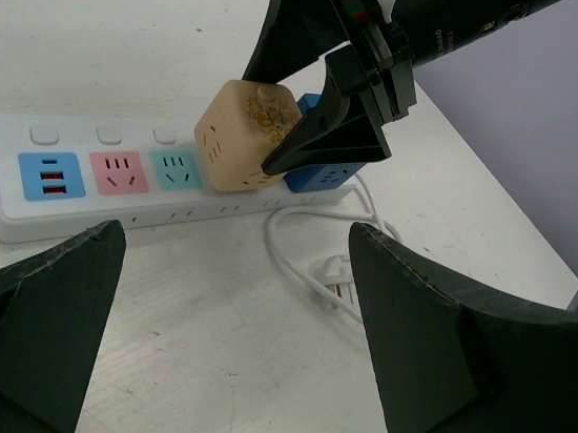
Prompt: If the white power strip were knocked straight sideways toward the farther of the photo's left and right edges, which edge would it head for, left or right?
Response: Right.

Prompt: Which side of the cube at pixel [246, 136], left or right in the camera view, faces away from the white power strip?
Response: Right.

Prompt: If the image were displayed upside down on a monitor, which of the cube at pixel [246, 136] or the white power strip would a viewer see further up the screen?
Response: The white power strip.

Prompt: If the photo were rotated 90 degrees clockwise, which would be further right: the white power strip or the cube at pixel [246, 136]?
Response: The cube.

